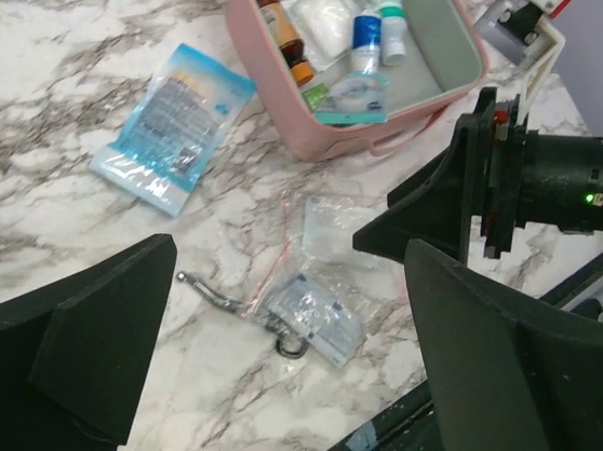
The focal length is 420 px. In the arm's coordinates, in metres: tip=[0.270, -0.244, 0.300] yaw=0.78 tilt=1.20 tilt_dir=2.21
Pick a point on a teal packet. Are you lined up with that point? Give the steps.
Teal packet: pixel (188, 108)
Going straight down, the gripper lands at: (198, 300)
Error right in the image ≈ -0.026 m
Error up in the image ≈ 0.192 m
Image right, in the arm's axes = (cos(yaw), sin(yaw)) = (cos(0.78), sin(0.78)) = (0.711, 0.703)
Image up, in the arm's axes = (-sin(yaw), cos(yaw)) = (-0.703, 0.711)
Move = error right × image right + error up × image up = -0.026 × (0.711, 0.703) + 0.192 × (-0.703, 0.711) = (-0.153, 0.118) m
Target = tip + move = (0.270, -0.244) + (-0.153, 0.118) = (0.117, -0.126) m
Length of the move = √((-0.153)² + 0.118²) = 0.193 m
Lined up (within 0.02 m)? 0.193 ≥ 0.02, so no
